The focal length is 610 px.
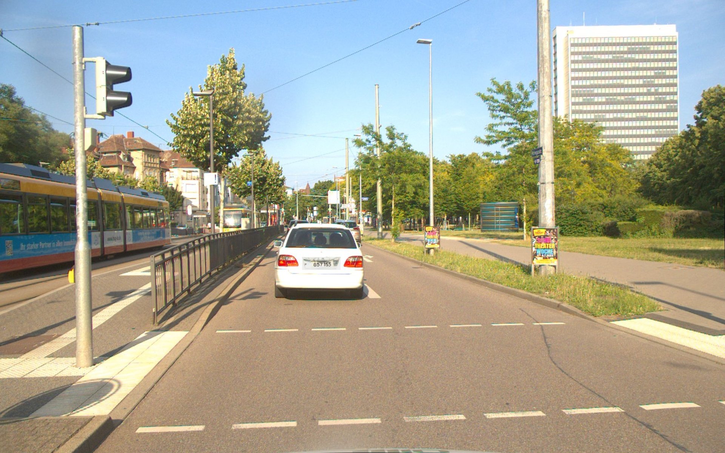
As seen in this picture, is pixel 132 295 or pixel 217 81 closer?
pixel 132 295

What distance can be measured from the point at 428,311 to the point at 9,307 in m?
7.90

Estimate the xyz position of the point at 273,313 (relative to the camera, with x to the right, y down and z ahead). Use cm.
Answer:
(-163, 147, 1044)

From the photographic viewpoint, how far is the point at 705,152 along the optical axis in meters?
51.5

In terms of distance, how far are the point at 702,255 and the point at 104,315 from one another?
17795 mm

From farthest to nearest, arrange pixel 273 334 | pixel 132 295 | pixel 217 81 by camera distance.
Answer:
pixel 217 81 → pixel 132 295 → pixel 273 334

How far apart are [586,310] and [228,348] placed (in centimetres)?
592

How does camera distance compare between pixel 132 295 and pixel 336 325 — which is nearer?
pixel 336 325

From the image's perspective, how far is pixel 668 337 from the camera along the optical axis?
796 centimetres

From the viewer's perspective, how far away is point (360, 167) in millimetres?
35823

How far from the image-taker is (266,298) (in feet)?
40.1

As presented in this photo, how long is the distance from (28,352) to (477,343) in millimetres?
5406

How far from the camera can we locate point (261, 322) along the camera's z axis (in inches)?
373

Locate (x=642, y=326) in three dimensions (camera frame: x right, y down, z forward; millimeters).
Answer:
(3922, 1419, 8743)

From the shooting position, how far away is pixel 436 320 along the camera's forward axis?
9.57 metres

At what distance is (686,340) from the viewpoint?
25.3ft

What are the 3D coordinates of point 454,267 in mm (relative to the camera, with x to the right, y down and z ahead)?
(2697, 1325, 19196)

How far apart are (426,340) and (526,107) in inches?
1076

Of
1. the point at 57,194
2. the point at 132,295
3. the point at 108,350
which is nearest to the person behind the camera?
the point at 108,350

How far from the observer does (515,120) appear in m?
34.5

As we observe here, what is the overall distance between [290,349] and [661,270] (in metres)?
11.1

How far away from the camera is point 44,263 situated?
19.8m

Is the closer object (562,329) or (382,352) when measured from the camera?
(382,352)
